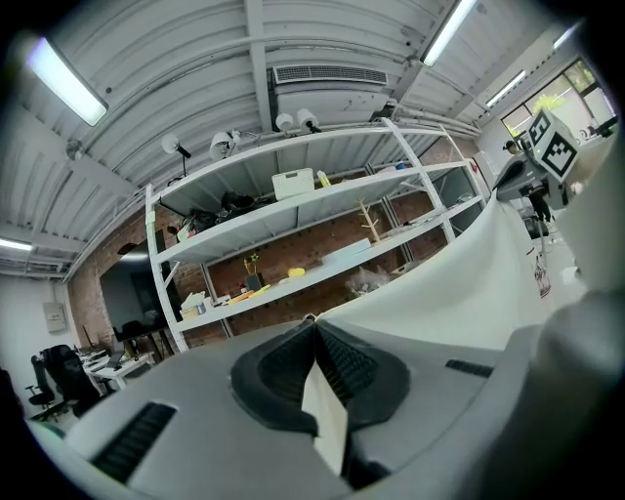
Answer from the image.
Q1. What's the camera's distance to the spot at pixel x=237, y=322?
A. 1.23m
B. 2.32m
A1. A. 1.23m

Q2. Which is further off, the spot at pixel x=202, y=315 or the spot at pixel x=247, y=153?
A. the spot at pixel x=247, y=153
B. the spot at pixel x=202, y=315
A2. A. the spot at pixel x=247, y=153

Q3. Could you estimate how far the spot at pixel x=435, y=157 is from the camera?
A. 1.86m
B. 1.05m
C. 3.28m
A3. A. 1.86m

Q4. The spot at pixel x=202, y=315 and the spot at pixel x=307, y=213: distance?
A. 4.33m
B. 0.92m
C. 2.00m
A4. B. 0.92m

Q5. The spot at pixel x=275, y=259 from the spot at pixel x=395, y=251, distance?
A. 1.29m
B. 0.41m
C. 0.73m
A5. A. 1.29m

